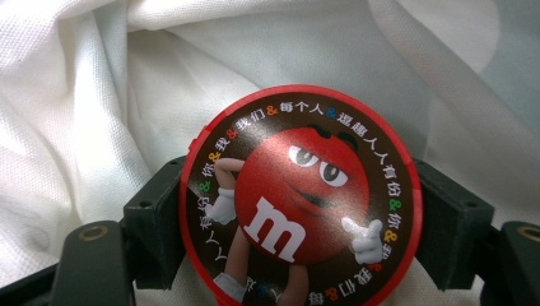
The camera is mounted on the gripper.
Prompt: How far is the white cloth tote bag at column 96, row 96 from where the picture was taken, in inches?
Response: 4.3 in

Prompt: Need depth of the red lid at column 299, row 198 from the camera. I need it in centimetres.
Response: 6.9 cm

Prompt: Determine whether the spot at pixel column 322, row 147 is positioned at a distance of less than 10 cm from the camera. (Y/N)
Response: Y

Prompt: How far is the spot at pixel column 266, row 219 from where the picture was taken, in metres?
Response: 0.069 m

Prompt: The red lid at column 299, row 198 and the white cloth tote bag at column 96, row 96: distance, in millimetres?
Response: 92 mm

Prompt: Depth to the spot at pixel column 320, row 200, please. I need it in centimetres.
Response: 6.9 cm

